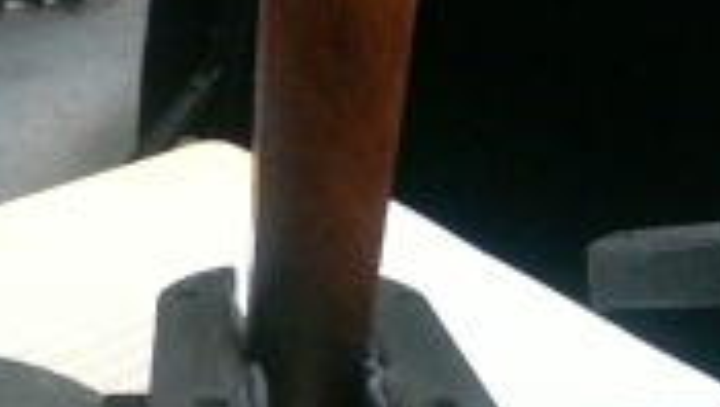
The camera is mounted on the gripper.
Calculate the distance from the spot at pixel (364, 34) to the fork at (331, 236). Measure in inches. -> approximately 0.7 inches
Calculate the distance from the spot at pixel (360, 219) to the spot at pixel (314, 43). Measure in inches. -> approximately 0.6 inches
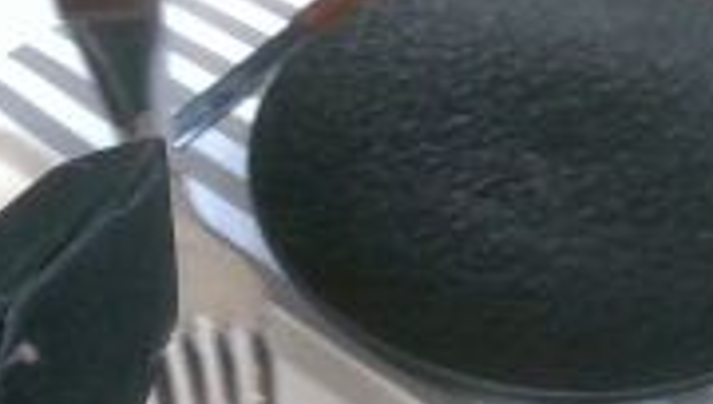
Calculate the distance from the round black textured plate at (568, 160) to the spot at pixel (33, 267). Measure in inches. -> approximately 9.8 inches
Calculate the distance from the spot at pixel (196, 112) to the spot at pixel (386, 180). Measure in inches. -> approximately 3.6 inches
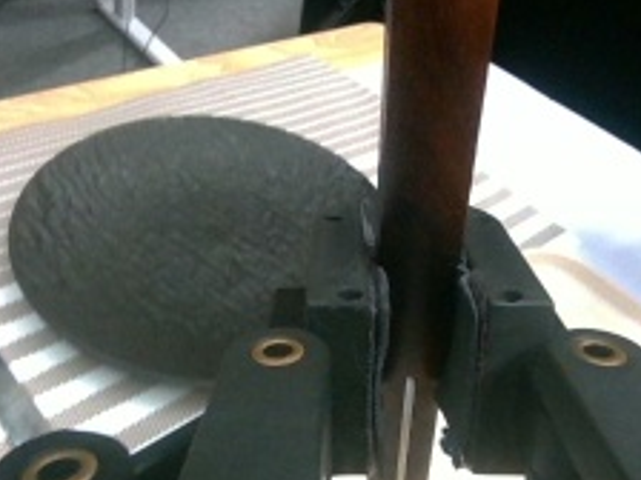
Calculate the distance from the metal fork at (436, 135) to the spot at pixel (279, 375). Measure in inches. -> approximately 1.4 inches
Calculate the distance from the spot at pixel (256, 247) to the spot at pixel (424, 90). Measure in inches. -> approximately 11.1 inches
